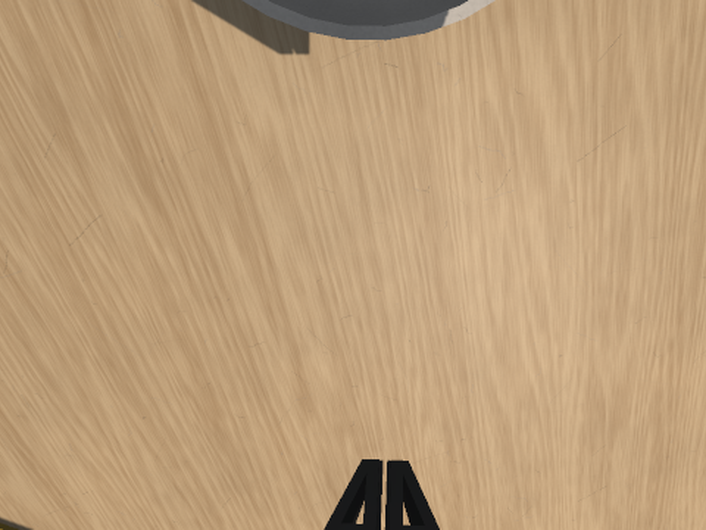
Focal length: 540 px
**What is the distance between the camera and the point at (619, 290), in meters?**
0.203 m.

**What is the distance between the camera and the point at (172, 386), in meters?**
0.234 m.

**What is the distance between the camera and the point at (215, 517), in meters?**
0.275 m.

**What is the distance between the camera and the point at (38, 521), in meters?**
0.280 m.

